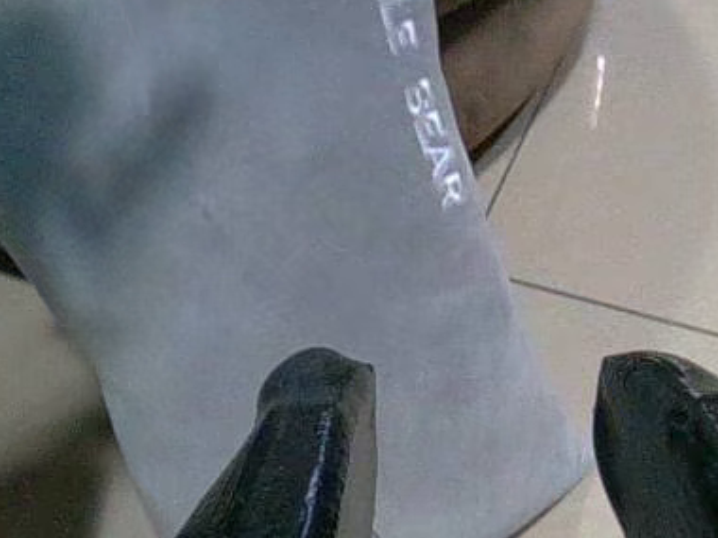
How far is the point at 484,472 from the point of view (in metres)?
0.405

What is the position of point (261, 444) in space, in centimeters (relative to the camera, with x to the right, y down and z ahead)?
(-0.9, 1.7, 7.3)

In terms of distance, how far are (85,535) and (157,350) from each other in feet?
0.713

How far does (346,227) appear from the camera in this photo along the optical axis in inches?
13.48

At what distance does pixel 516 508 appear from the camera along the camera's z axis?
1.407 feet

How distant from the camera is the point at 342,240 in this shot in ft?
1.124

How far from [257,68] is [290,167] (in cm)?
4.1

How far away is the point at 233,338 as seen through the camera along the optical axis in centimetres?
34.1

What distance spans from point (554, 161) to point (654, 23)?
0.789 feet

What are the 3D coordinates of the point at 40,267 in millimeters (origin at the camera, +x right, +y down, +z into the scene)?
(-135, 0, 344)

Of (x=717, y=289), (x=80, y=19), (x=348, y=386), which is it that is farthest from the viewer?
(x=717, y=289)

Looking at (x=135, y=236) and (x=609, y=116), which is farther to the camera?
(x=609, y=116)

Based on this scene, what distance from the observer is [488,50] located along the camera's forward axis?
0.563 metres

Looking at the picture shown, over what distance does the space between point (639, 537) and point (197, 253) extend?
266mm

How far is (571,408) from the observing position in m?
0.518

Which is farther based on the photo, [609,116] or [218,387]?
[609,116]

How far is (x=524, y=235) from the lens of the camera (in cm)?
63.0

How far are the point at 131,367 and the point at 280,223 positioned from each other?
95mm

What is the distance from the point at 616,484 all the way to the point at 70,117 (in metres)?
0.277

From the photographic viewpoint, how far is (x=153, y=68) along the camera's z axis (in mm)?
311

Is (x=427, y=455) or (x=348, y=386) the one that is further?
(x=427, y=455)

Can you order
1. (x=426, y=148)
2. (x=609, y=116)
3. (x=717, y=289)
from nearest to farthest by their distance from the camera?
(x=426, y=148), (x=717, y=289), (x=609, y=116)

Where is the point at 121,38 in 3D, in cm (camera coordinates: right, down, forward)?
(-8.9, -8.7, 30.7)
